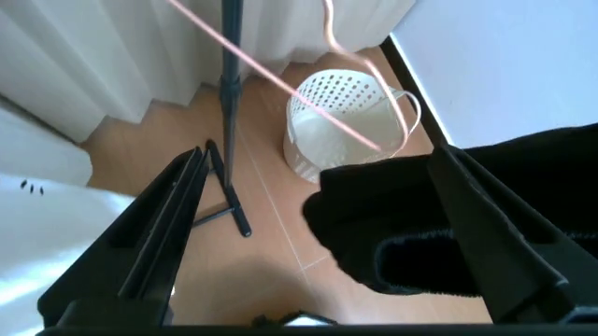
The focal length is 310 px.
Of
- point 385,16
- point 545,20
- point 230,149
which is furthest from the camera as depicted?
point 385,16

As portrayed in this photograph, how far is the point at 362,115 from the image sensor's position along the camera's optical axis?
125.4 centimetres

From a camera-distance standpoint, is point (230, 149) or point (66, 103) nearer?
point (230, 149)

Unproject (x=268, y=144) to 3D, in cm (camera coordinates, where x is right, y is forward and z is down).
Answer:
(-11.0, 128.9, -9.8)

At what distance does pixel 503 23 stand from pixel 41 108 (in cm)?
143.9

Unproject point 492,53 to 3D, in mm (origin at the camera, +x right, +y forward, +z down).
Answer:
(700, 1070, -402)

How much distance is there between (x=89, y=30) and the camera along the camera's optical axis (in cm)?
72.6

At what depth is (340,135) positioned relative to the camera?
1348 mm

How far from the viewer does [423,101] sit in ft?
4.669

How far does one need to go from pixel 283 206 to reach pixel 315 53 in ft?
2.277

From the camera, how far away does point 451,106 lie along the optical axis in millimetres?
1306

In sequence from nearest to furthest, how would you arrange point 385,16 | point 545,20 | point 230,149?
point 230,149
point 545,20
point 385,16

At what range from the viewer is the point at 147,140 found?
1181 mm

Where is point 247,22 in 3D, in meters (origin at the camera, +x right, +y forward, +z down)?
(-0.148, 0.952, -0.451)

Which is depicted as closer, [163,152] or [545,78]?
[545,78]

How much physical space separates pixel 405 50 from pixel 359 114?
438mm

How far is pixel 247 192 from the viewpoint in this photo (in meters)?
1.217

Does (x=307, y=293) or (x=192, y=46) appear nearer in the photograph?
(x=192, y=46)

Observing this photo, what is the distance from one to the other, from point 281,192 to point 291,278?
0.335 m

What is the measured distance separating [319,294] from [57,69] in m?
1.107

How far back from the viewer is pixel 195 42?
1008mm

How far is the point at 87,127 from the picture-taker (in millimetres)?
1086

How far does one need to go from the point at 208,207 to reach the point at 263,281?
0.346 metres
